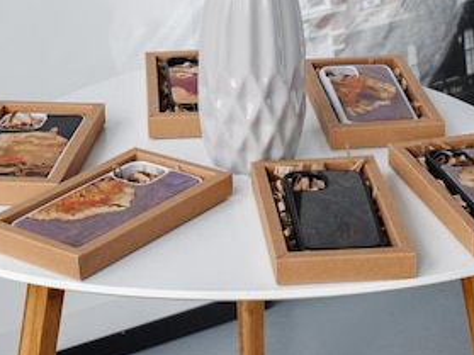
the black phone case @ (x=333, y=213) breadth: 0.07 m
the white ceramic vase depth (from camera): 1.55 m
